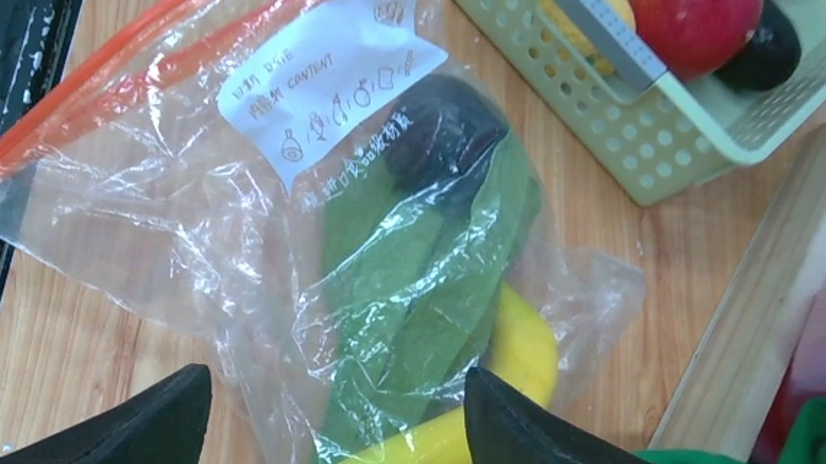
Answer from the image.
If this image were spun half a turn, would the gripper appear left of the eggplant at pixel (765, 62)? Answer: no
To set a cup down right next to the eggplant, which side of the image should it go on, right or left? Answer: right
